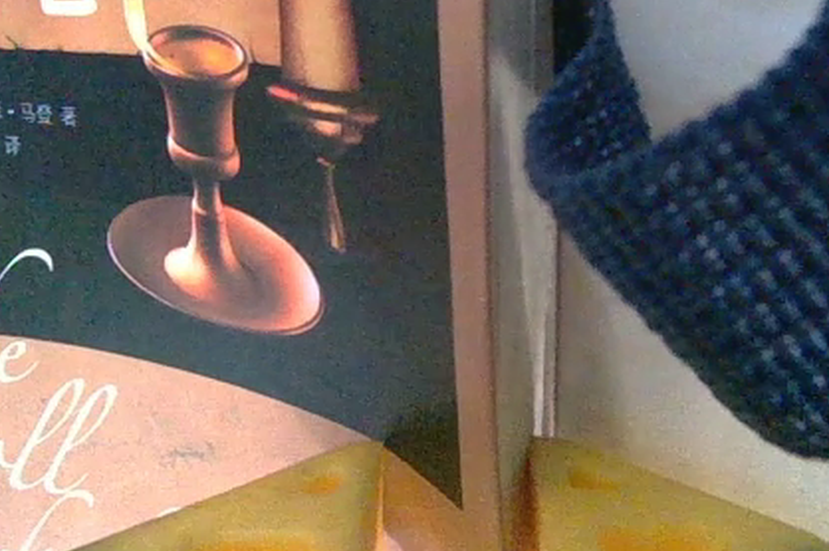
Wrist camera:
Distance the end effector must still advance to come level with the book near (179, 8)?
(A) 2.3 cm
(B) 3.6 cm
A
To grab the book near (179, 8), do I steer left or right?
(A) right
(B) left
B
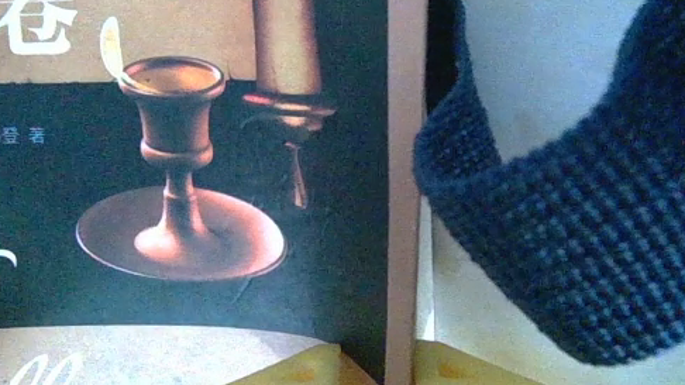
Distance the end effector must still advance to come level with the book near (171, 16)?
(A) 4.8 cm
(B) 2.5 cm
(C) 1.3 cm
B
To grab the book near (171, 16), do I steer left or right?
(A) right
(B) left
B
